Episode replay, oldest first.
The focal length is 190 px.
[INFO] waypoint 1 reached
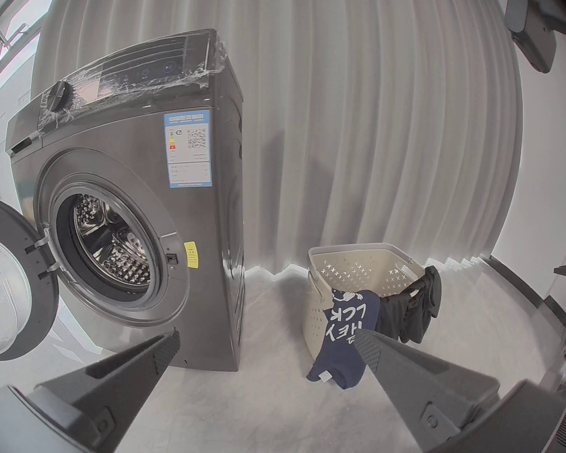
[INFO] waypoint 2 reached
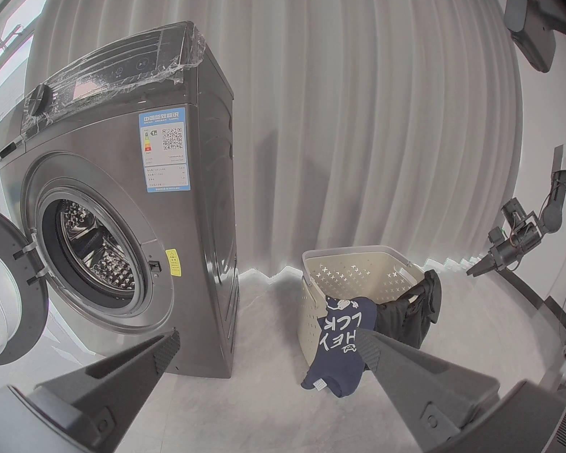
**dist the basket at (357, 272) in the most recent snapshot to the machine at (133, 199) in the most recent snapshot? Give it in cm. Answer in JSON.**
{"value_cm": 72.1}

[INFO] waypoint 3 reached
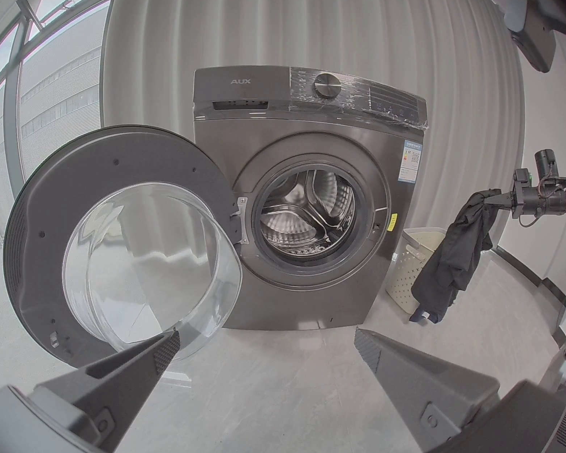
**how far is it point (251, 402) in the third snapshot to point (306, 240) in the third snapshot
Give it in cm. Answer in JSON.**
{"value_cm": 65.7}

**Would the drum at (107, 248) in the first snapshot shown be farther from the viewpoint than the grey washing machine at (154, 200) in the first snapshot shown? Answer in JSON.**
{"value": true}

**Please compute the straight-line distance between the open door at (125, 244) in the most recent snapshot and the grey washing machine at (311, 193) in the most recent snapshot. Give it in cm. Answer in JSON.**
{"value_cm": 66.8}

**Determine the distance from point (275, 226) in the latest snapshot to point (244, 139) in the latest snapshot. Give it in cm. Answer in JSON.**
{"value_cm": 45.8}

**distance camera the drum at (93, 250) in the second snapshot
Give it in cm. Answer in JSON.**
{"value_cm": 46.1}

